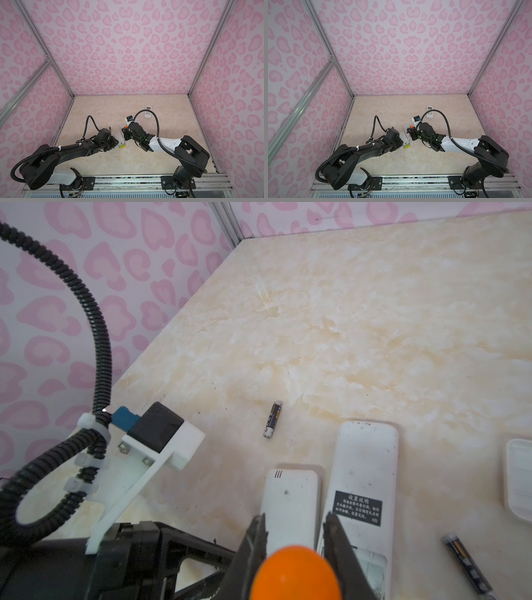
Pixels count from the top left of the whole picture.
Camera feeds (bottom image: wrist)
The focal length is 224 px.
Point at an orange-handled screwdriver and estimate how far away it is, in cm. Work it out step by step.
Position in the image: (296, 574)
Opposite edges: (256, 572), (334, 572)
Span in pixels = 334 - 256 = 78 px
Real span: about 2.2 cm
Depth = focal length * real span / span in pixels = 224 * 2.2 / 78 = 6.3 cm
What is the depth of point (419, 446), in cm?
20.0
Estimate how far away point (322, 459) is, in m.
0.23
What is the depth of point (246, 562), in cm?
6.8
